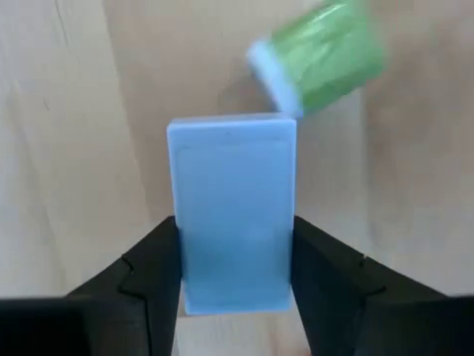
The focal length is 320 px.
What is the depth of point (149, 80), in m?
0.129
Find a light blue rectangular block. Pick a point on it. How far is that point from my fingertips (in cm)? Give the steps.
Where the fingertips would meet: at (238, 230), depth: about 10.9 cm
Light blue rectangular block: at (233, 213), depth: about 9.1 cm
Forward = object depth - fingertip depth = 9.1 - 10.9 = -1.8 cm
Right of the fingertips: about -0.3 cm
Down from the fingertips: about -0.8 cm
Straight-line distance = sqrt(forward^2 + right^2 + down^2) = sqrt((-1.8)^2 + (-0.3)^2 + (-0.8)^2) = 2.0 cm
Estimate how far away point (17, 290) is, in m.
0.157
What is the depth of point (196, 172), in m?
0.088
